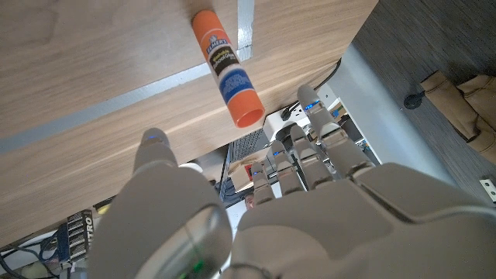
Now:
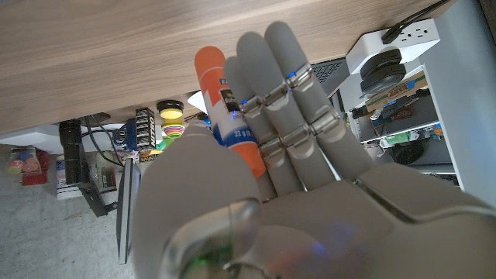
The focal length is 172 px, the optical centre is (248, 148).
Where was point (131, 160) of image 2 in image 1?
[68, 270]
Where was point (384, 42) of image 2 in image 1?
[283, 119]
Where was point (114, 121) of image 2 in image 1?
[41, 232]
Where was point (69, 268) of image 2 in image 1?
out of view
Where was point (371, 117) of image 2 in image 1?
[317, 143]
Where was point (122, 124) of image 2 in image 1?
[53, 231]
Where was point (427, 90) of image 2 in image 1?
[349, 115]
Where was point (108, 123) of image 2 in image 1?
[33, 237]
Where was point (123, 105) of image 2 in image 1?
[44, 226]
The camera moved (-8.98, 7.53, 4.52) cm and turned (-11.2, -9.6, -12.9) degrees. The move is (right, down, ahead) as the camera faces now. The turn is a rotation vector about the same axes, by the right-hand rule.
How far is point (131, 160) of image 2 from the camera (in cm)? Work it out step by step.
Match in image 1: (68, 270)
Lens distortion: small, but non-square pixels can throw off triangulation
Estimated depth ≈ 73.2 cm
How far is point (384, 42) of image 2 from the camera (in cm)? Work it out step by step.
Match in image 1: (283, 119)
Lens distortion: small, but non-square pixels can throw off triangulation
Estimated depth ≈ 33.0 cm
